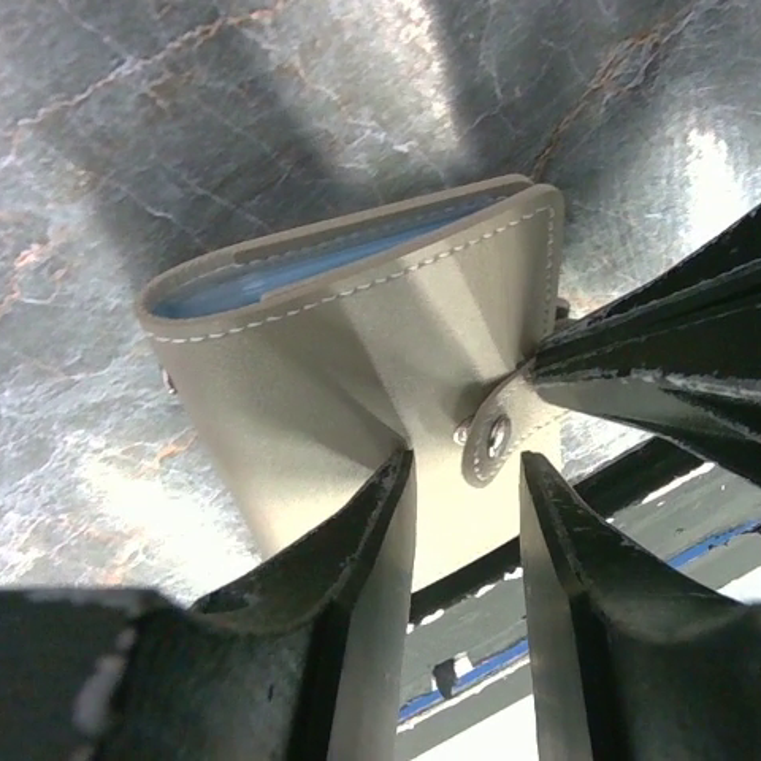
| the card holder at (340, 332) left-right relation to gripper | Left. |
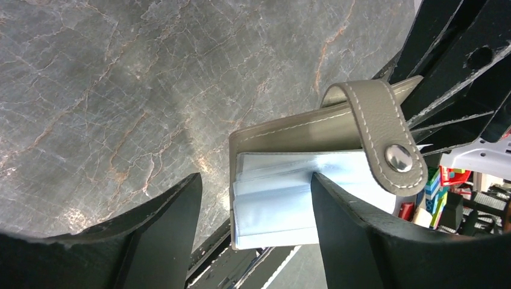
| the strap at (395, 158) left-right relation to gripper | Right. |
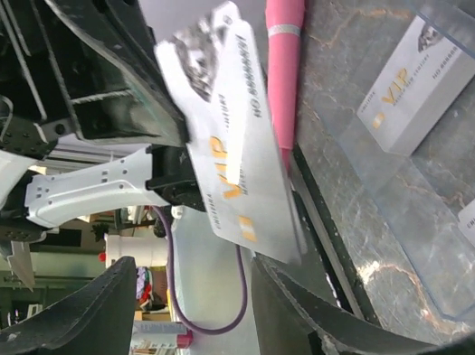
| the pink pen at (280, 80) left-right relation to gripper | Right. |
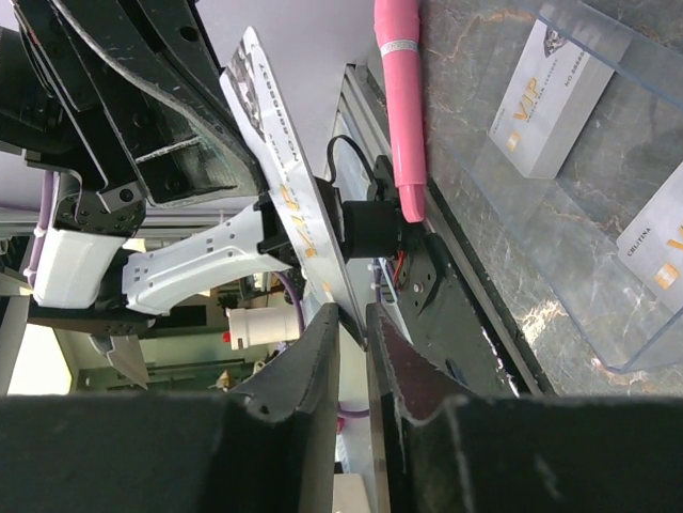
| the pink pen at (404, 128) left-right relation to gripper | Right. |
